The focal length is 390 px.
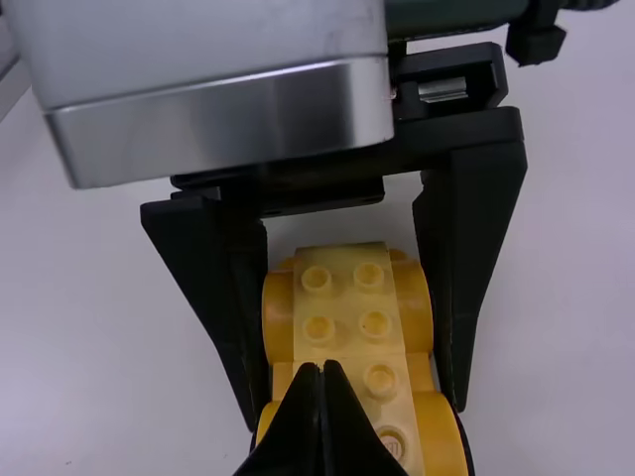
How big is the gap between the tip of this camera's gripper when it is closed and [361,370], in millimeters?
13

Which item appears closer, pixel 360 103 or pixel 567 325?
pixel 360 103

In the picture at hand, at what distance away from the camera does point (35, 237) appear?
196 mm

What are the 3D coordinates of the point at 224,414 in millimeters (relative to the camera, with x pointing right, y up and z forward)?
(-34, -61, 138)

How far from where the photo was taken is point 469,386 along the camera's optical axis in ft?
0.44

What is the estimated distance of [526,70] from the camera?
22.9 centimetres

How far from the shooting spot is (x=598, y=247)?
0.16 meters

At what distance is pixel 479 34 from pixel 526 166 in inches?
7.97

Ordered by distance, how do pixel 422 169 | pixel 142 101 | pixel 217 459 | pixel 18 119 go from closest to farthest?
pixel 142 101 < pixel 422 169 < pixel 217 459 < pixel 18 119

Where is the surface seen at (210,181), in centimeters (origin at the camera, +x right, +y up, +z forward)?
(-2.8, 1.6, 10.3)

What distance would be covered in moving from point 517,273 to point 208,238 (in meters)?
0.12

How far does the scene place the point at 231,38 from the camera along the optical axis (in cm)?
3.7

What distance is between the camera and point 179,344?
15.5 cm

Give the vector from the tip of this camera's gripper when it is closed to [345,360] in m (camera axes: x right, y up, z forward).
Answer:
(0.007, 0.003, 0.010)

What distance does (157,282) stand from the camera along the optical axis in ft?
0.57

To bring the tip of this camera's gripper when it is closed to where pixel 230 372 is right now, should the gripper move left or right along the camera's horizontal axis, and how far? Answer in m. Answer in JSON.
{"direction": "left", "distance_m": 0.027}

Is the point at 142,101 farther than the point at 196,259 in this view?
No

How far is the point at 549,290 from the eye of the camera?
15.1 cm

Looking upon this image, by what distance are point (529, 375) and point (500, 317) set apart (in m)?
0.02

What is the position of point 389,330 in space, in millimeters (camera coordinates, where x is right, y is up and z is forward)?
(19, -24, 106)

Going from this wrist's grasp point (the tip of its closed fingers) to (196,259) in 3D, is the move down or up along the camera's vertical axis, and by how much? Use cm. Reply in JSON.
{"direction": "up", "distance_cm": 3.0}

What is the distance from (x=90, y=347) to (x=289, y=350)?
0.09 metres

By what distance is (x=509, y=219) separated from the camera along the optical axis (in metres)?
0.10

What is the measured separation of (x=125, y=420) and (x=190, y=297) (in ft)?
0.23

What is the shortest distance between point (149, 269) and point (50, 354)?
0.167 feet

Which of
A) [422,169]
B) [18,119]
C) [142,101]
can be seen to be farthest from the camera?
[18,119]

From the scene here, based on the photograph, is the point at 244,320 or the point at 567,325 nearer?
the point at 244,320
